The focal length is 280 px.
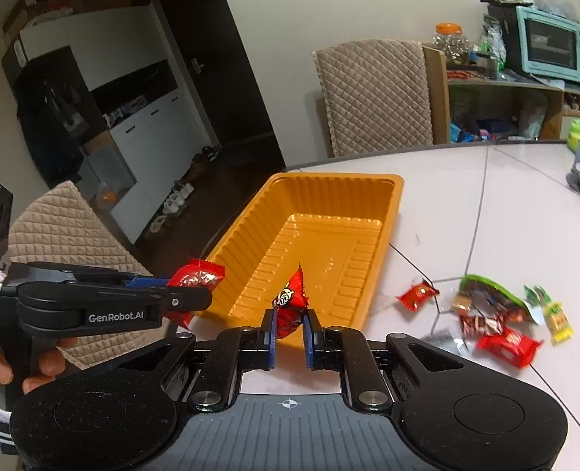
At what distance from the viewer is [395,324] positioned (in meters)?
0.287

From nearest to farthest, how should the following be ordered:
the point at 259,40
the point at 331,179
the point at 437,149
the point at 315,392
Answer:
1. the point at 315,392
2. the point at 331,179
3. the point at 437,149
4. the point at 259,40

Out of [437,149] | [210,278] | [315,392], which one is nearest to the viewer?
[210,278]

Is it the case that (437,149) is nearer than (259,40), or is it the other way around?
(437,149)

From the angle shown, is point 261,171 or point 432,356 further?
point 261,171

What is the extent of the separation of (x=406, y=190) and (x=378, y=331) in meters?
0.267

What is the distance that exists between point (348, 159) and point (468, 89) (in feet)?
3.388

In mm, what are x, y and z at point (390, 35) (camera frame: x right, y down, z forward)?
(434, -878, 959)

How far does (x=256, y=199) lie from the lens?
430 millimetres

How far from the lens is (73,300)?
4.08 inches

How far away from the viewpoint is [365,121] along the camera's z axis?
1.060m

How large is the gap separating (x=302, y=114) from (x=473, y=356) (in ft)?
4.367

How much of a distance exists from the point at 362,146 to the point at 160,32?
2.621 m

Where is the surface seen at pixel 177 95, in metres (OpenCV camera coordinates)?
(-1.159, -1.470, 2.533)

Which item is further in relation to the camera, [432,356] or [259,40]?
[259,40]

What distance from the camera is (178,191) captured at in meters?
2.383

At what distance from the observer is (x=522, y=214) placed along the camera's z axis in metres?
0.335

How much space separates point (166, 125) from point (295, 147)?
5.282 ft

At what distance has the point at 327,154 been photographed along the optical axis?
4.807 feet

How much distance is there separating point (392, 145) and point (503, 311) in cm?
100.5

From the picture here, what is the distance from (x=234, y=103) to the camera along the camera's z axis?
2.757 meters

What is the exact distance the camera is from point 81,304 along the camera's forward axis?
0.348 feet

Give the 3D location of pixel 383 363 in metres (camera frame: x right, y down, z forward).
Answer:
(0.031, 0.042, 0.083)
